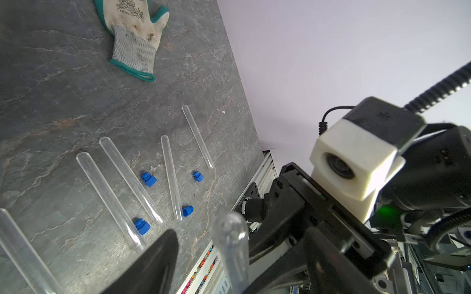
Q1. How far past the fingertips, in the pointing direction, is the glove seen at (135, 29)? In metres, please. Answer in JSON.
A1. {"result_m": 0.27}

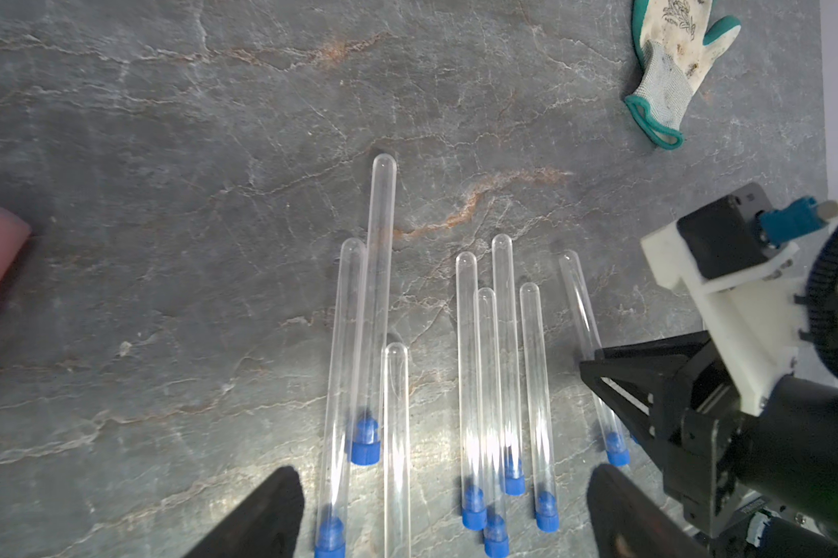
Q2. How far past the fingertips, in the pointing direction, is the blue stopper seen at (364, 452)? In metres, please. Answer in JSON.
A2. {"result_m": 0.06}

